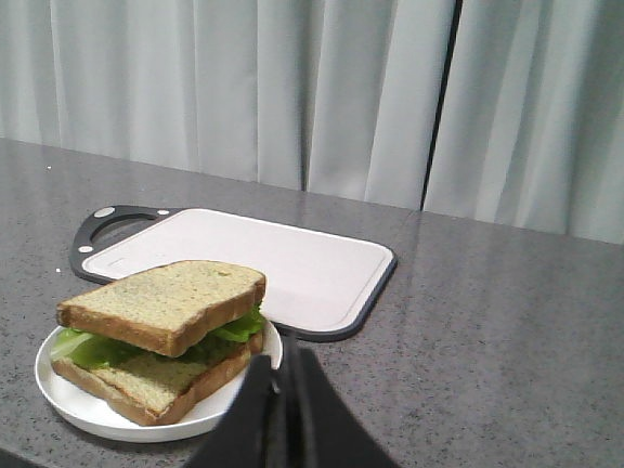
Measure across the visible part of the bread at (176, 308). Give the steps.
True size ≈ 13.5 cm
Endpoints: (97, 333), (265, 280)
Apparent size = √((265 − 97)² + (333 − 280)²) = 176 px
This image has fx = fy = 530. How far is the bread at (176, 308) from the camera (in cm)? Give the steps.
Depth = focal length × true size / apparent size = 530 × 13.5 / 176 = 40.7 cm
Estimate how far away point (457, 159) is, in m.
0.779
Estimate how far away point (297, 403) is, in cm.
9.2
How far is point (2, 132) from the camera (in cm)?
111.7
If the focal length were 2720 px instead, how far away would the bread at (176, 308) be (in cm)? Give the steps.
Depth = focal length × true size / apparent size = 2720 × 13.5 / 176 = 208.6 cm
